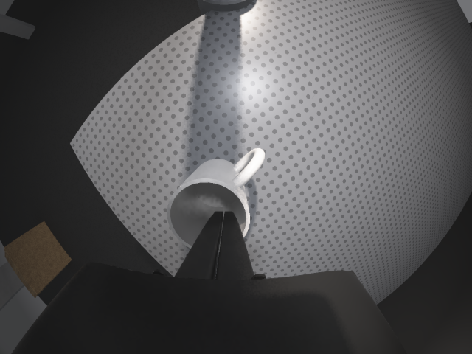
- What is the forward (approach-axis) distance from the jaw tips to the mug @ (x=212, y=195) (cm)? Leave out the unit.
= 9.7
- Operator question: is the mug @ (x=212, y=195) on the right of the gripper? Answer yes or no.
= no
- Relative to the gripper's current aim, how far over and up or down is the spot at pixel (x=380, y=174) (cm)? Leave out the unit. Positive means right and up.
= [25.1, 0.6]
- How far above or below the gripper's pointing line does the spot at pixel (x=288, y=274) sit in the in-hand camera (cm)? Leave out the unit. Count up as positive.
= -17.4
- Operator check: the spot at pixel (x=375, y=206) left or right of TCP?
= right
- Which way is the spot at pixel (x=288, y=274), left or right of the gripper jaws?
= right
